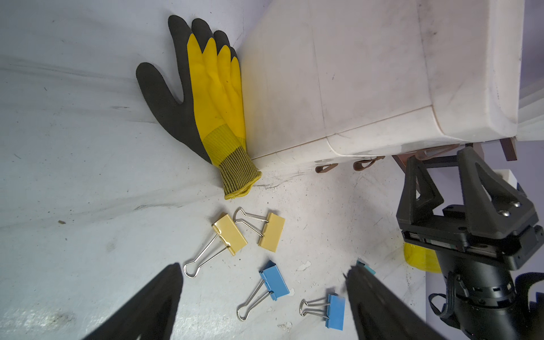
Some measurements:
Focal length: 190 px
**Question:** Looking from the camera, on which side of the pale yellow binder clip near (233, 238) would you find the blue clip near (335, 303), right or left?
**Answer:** right

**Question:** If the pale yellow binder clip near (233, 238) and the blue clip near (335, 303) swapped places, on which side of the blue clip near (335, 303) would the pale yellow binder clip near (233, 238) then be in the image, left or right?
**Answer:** right

